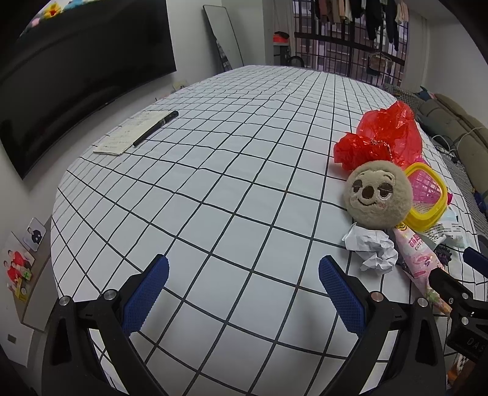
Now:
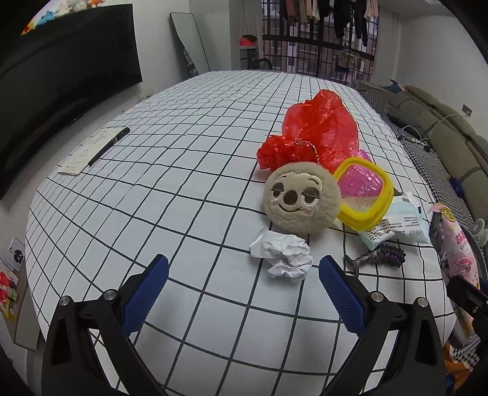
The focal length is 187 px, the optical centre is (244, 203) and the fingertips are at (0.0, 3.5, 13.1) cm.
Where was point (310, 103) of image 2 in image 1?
[386, 111]
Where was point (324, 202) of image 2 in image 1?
[396, 196]
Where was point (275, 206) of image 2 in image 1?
[354, 200]
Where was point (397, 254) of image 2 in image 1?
[446, 255]
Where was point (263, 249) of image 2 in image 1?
[360, 242]
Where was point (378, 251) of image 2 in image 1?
[435, 251]
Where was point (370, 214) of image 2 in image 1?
[429, 216]
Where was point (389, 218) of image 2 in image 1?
[442, 223]
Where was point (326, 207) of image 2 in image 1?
[398, 201]
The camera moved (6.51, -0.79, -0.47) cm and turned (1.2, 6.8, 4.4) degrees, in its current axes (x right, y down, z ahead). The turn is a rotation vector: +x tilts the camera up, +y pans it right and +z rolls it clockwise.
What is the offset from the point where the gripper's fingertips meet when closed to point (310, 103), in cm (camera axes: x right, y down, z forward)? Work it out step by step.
Same point in image 1: (386, 111)
Lens distortion: too large to triangulate
Estimated depth ~ 16.6 cm
Right of the camera ~ 6.9 cm
Down from the camera ~ -10.5 cm
Offset = (right, down, depth) - fingertips = (6.9, -10.5, 16.6) - (0.0, 3.5, 13.1) = (6.9, -14.0, 3.5) cm
Between the fingers? no
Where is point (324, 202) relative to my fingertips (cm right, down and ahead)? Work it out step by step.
Same point in image 1: (396, 196)
Lens distortion: too large to triangulate
Estimated depth ~ 13.9 cm
Right of the camera ~ 6.3 cm
Down from the camera ~ -0.1 cm
Offset = (right, down, depth) - fingertips = (6.3, -0.1, 13.9) - (0.0, 3.5, 13.1) = (6.3, -3.6, 0.8) cm
Between the fingers? no
